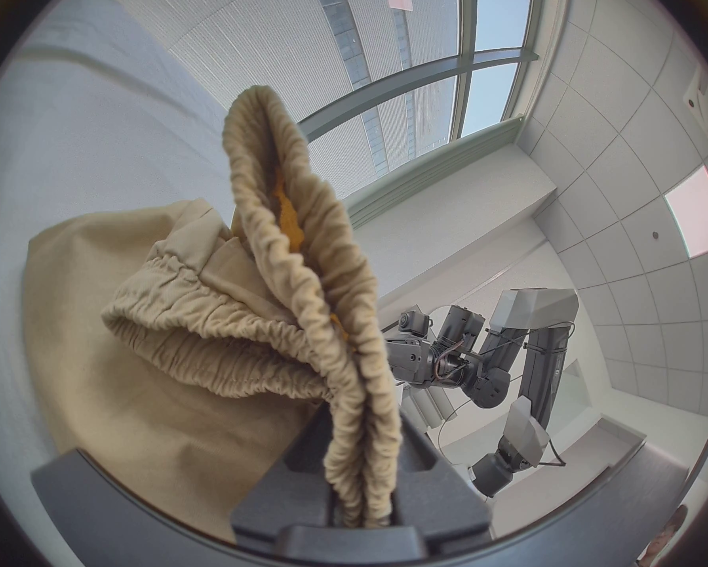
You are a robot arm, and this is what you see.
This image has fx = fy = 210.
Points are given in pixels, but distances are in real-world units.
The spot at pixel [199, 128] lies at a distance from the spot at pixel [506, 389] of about 83 centimetres.
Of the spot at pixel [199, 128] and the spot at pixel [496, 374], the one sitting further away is the spot at pixel [199, 128].
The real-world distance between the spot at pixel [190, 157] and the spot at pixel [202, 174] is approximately 4 centimetres.
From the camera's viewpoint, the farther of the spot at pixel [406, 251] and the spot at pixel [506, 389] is the spot at pixel [406, 251].
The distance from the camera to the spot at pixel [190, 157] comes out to 28 centimetres.
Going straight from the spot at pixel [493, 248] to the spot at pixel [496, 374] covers 278 centimetres.
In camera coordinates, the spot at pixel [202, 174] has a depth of 31 centimetres.
